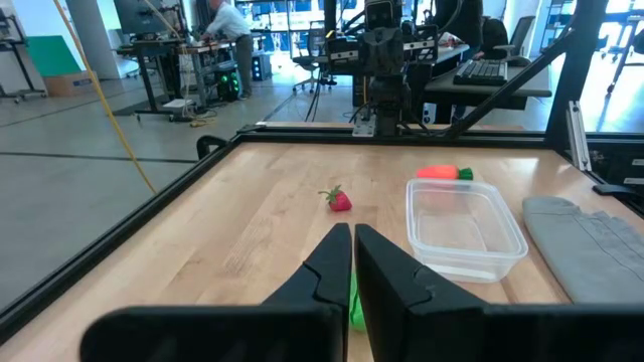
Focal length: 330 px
I'd like to know the distance between point 123,75 and point 262,200.
A: 2.75 m B: 5.93 m C: 27.53 m D: 12.78 m
B: 5.93 m
For point 274,22 and point 600,29, whose distance to the camera is larger?
A: point 274,22 B: point 600,29
A: point 274,22
distance from camera to point 123,75?
A: 5.24 m B: 3.41 m
A: 5.24 m
Estimate depth: point 94,223.
A: 2.06 m B: 1.21 m
A: 2.06 m
Tell me how far into the scene point 23,242 sits, measured from the camera.
A: 1.16 m B: 1.90 m
B: 1.90 m
From the camera, how far is point 262,200?
A: 0.55 m B: 1.00 m
A: 0.55 m
Camera distance of point 577,21?
A: 1.23 m B: 0.60 m C: 0.86 m
B: 0.60 m
